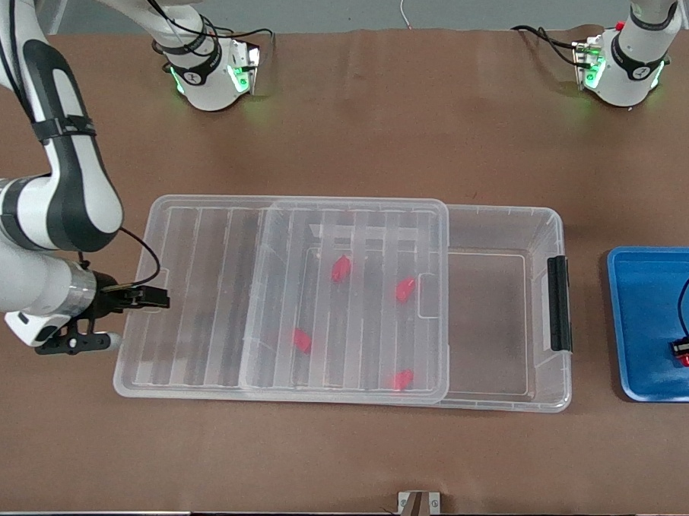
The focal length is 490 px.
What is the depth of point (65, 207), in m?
0.60
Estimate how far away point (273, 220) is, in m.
0.98
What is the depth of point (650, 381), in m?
1.04
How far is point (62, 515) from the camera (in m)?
0.97
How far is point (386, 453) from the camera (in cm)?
100.5
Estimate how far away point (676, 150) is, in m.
1.24
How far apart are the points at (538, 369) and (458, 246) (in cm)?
32.9
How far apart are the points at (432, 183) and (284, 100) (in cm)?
46.9
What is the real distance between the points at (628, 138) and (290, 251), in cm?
88.9
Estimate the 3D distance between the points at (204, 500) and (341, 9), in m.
2.35
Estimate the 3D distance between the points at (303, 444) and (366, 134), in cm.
75.9
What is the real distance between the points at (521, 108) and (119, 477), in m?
1.25
